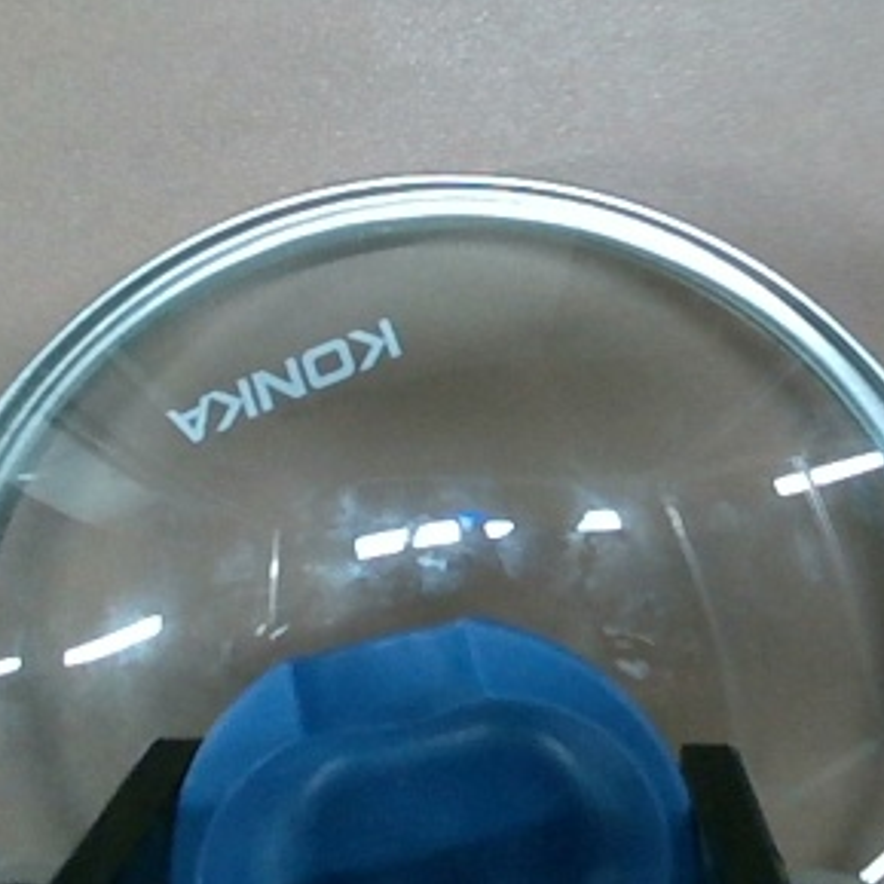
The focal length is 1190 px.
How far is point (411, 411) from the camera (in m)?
0.195
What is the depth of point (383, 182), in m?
0.189
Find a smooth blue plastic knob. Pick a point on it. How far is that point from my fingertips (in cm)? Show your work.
Where the fingertips would meet: at (442, 795), depth ≈ 16.4 cm
Smooth blue plastic knob: at (435, 836), depth ≈ 13.5 cm
Forward = object depth − fingertip depth = 13.5 − 16.4 = -2.9 cm
Right of the fingertips ≈ 0.1 cm
Down from the fingertips ≈ -0.6 cm
Straight-line distance = √(forward² + right² + down²) = √((-2.9)² + 0.1² + (-0.6)²) = 3.0 cm
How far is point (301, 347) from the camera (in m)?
0.192
